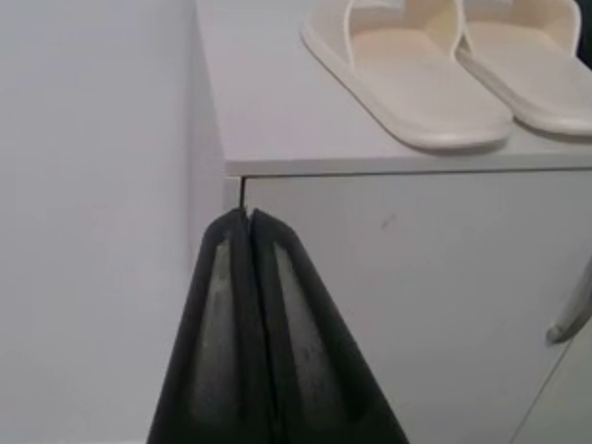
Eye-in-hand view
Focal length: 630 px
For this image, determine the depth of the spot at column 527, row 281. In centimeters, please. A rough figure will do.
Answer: Approximately 41 cm.
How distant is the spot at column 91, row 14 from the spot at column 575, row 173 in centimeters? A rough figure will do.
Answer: Approximately 38 cm.
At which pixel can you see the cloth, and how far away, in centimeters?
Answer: I can't tell, because I don't see any cloth.
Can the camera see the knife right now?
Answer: No.
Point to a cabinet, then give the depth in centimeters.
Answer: column 429, row 306, 40 cm
